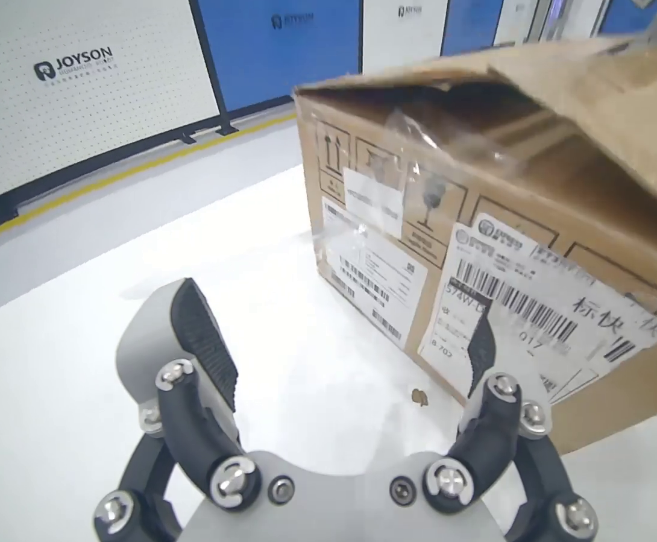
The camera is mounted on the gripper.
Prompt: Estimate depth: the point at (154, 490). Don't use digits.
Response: Seven centimetres.

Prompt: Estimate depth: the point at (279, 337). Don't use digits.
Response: Twenty-five centimetres.

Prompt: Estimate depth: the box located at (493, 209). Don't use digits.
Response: Eleven centimetres.

